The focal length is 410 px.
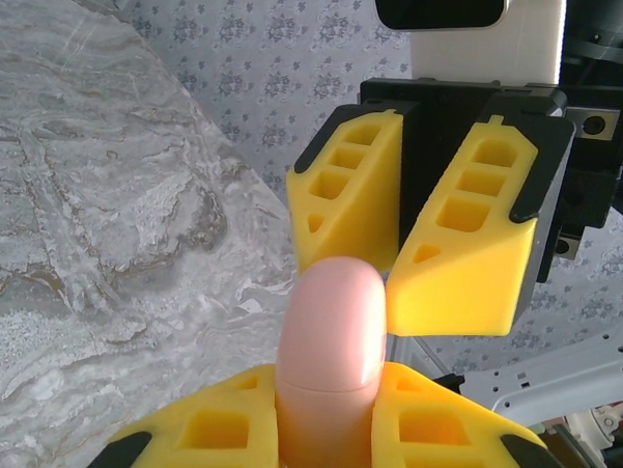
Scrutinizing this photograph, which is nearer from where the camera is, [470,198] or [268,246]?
[470,198]

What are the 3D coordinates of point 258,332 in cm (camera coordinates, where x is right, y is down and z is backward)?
(-6.2, 11.6, -47.8)

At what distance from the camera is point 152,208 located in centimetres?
45.9

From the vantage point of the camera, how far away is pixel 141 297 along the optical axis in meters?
0.386

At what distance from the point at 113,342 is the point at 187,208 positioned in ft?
0.671

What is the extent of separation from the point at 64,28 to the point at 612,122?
0.607 m

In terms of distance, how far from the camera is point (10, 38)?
437mm

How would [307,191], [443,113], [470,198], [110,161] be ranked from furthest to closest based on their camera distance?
[110,161], [443,113], [307,191], [470,198]

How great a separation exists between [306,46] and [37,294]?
517 mm

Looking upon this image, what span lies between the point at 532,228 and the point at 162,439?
79 millimetres

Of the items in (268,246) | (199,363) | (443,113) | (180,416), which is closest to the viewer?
(180,416)

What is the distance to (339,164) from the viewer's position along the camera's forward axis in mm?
123

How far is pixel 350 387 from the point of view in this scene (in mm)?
69

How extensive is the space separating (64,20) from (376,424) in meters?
0.642

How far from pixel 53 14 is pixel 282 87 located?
12.81 inches

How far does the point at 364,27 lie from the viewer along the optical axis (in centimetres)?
61.2

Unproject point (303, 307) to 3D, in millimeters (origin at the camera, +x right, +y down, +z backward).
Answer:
(-2, 14, -75)

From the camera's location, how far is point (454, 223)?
0.094 m

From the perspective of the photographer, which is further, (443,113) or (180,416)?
(443,113)

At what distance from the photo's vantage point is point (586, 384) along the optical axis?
0.363m

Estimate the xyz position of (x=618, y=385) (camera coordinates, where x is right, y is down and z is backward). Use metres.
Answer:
(0.270, 0.133, -0.353)

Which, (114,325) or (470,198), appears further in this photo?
(114,325)

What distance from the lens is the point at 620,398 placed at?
357mm
